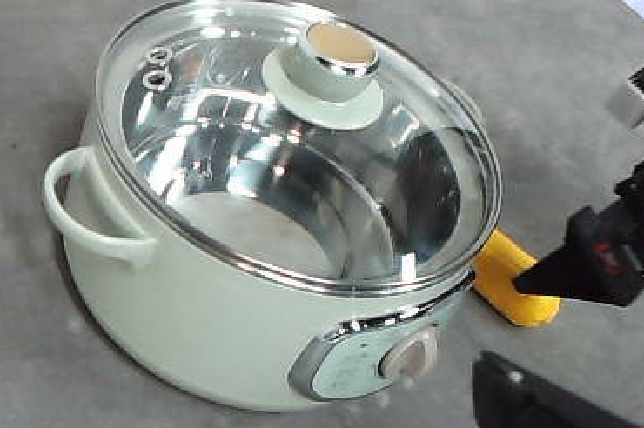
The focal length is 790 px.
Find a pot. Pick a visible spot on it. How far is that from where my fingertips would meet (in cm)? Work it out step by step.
Where the fingertips would meet: at (209, 383), depth ≈ 13.3 cm
Pot: at (275, 214), depth ≈ 58.1 cm
Ahead = object depth - fingertip depth = 58.1 - 13.3 = 44.8 cm
Right of the fingertips ≈ 4.9 cm
Down from the fingertips ≈ -3.3 cm
Straight-line distance = √(ahead² + right² + down²) = √(44.8² + 4.9² + (-3.3)²) = 45.2 cm
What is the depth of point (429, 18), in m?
0.86
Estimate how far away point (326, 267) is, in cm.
55.2
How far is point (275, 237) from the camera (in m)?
0.57
